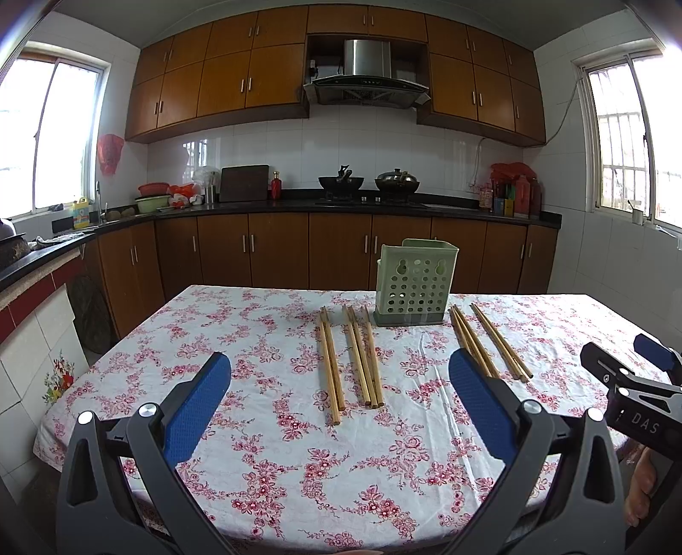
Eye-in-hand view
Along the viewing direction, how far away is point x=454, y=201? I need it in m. It's about 2.015 metres away.
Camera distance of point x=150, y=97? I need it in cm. Around 135.1 centimetres.
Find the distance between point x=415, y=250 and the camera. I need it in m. Roughly 0.398 metres.
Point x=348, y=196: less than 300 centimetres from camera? Yes.
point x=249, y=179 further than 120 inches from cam No.
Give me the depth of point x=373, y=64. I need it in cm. 141.4 centimetres, roughly.
